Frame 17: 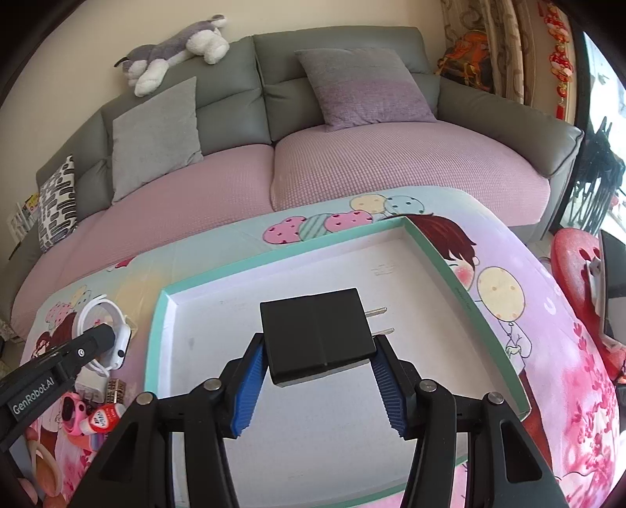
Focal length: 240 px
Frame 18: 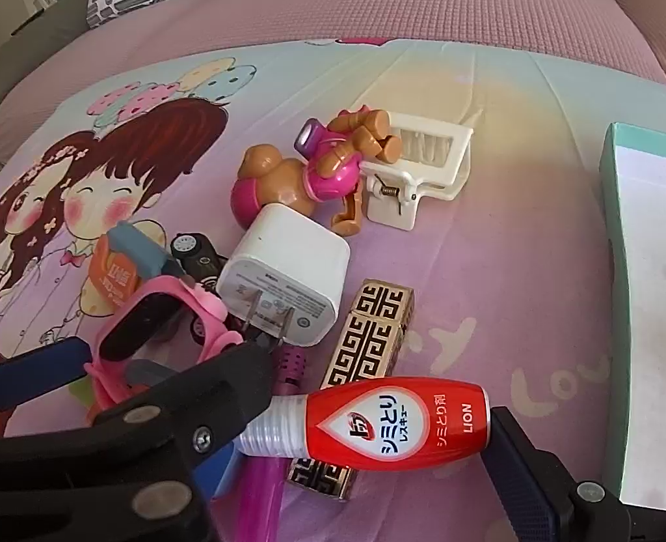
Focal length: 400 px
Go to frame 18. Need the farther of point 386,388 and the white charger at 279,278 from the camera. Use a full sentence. From the camera's viewpoint, the farther of point 386,388 and the white charger at 279,278 is the white charger at 279,278.
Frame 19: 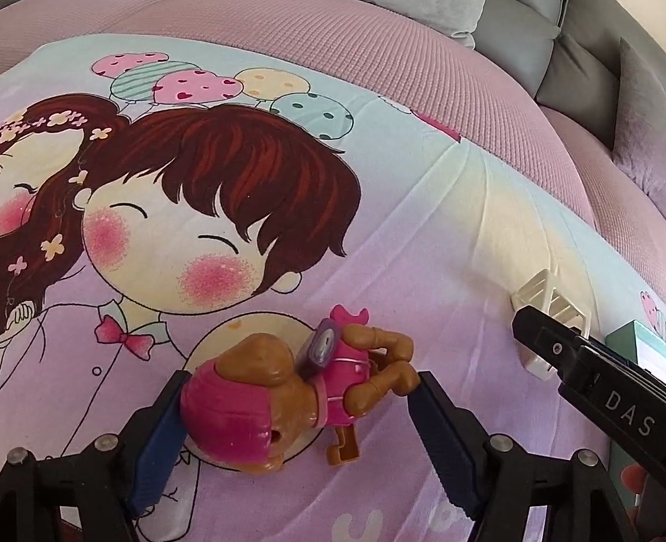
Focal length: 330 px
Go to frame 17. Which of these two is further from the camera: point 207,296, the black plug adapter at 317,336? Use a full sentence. Of point 207,296 and the black plug adapter at 317,336, the more remote from the camera is point 207,296.
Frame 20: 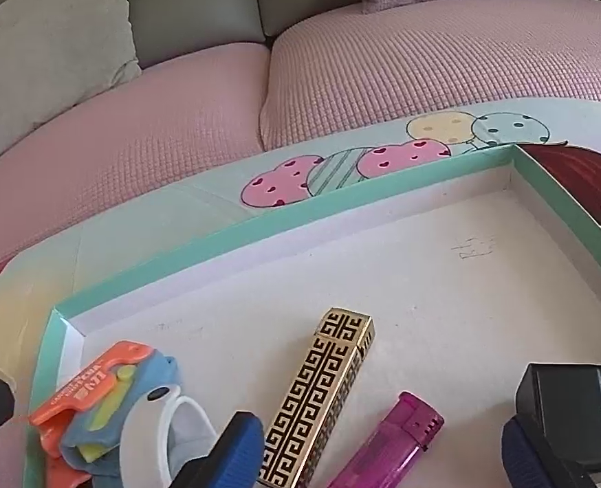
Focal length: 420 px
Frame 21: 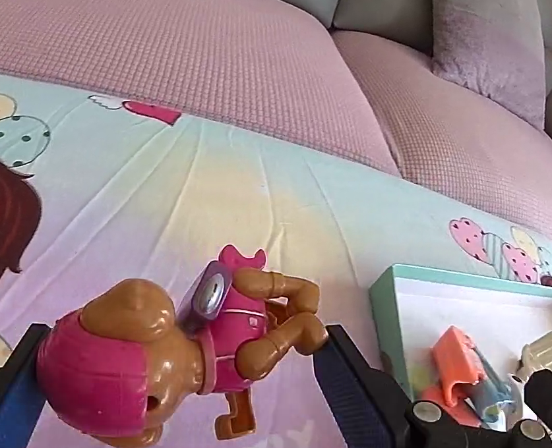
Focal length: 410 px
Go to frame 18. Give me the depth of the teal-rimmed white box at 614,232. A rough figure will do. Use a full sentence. The camera depth at the teal-rimmed white box at 614,232 is 0.13 m.
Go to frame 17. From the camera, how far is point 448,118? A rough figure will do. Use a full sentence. The distance between the camera and point 448,118 comes out to 0.71 m.
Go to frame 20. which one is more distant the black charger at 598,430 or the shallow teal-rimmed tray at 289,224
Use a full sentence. Looking at the black charger at 598,430 and the shallow teal-rimmed tray at 289,224, the one further back is the shallow teal-rimmed tray.
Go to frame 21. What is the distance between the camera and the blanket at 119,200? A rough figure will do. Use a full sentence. The range from the camera to the blanket at 119,200 is 0.25 m.
